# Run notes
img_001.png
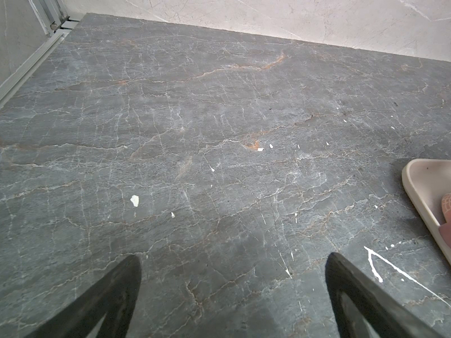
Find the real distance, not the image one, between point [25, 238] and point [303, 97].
roughly 32 cm
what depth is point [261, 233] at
roughly 16 cm
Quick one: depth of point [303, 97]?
roughly 27 cm
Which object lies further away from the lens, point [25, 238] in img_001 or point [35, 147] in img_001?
point [35, 147] in img_001
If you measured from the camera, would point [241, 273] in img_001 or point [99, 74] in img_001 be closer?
point [241, 273] in img_001
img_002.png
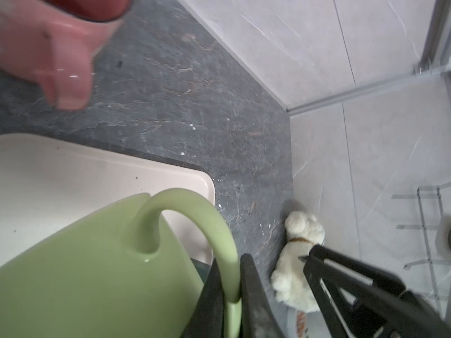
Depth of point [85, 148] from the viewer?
roughly 21 cm
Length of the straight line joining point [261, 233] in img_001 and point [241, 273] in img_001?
roughly 3 cm
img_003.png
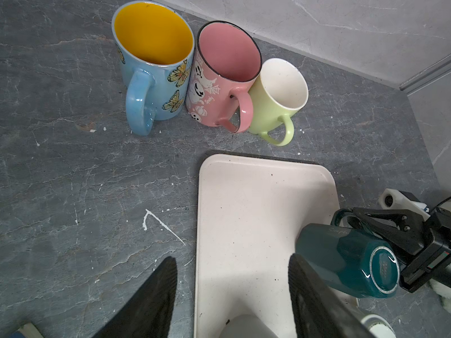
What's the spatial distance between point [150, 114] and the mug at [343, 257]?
roughly 31 cm
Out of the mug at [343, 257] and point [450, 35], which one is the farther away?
point [450, 35]
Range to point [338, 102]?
roughly 46 cm
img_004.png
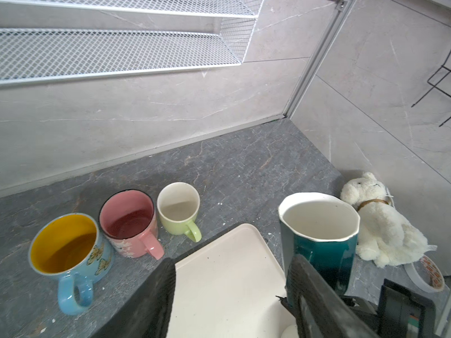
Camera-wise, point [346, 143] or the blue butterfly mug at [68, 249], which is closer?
the blue butterfly mug at [68, 249]
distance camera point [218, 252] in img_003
roughly 27 cm
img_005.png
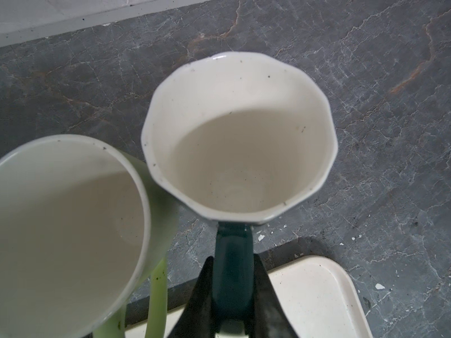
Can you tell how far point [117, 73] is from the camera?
roughly 21 cm
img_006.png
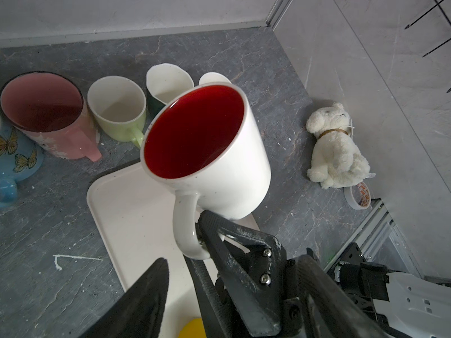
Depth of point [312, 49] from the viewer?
roughly 62 cm
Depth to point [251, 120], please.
roughly 12 cm
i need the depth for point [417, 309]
roughly 29 cm
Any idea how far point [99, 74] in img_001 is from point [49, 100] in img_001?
roughly 6 cm
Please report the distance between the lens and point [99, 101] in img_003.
roughly 28 cm
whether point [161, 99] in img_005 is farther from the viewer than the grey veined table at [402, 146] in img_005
no
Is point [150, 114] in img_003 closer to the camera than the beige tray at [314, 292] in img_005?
no
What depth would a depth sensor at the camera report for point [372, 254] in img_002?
roughly 55 cm
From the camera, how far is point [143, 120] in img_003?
roughly 22 cm
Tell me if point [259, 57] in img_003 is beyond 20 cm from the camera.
yes
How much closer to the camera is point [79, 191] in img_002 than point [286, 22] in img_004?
30 cm
